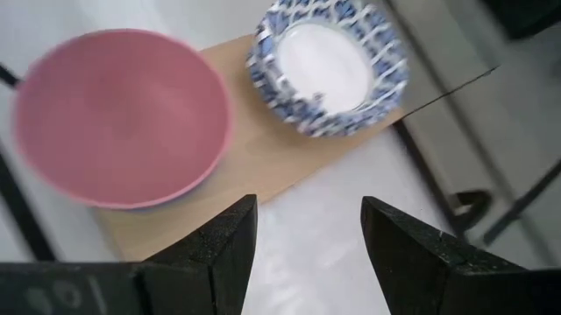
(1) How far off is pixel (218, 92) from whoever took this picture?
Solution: 0.247 m
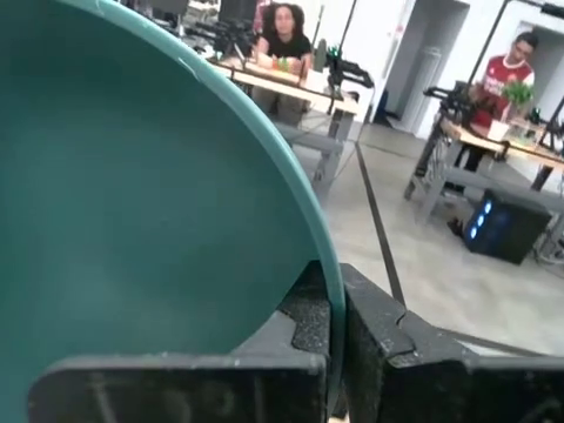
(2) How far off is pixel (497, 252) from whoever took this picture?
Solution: 2.951 m
